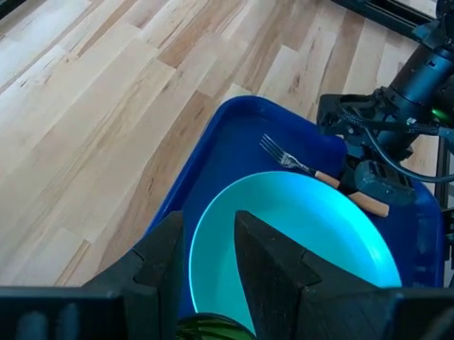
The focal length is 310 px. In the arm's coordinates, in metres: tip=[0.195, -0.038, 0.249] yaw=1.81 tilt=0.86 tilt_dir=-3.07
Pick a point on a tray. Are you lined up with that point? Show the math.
Tray: pixel (230, 157)
Going straight down, the gripper lands at: (149, 300)
Gap right in the picture ~ 0.105 m
Gap up in the picture ~ 0.193 m
Picture right, in the arm's axes = (cos(yaw), sin(yaw)) = (cos(1.81), sin(1.81)) = (-0.237, 0.972)
Picture up, in the arm's axes = (-sin(yaw), cos(yaw)) = (-0.972, -0.237)
Move = gap right * picture right + gap up * picture up = 0.105 * (-0.237, 0.972) + 0.193 * (-0.972, -0.237) = (-0.212, 0.056) m
Target = tip + move = (0.195, -0.038) + (-0.212, 0.056) = (-0.017, 0.018) m
Distance to move = sqrt((-0.212)**2 + 0.056**2) = 0.219 m
Lined up (within 0.02 m)? 0.219 >= 0.02, so no
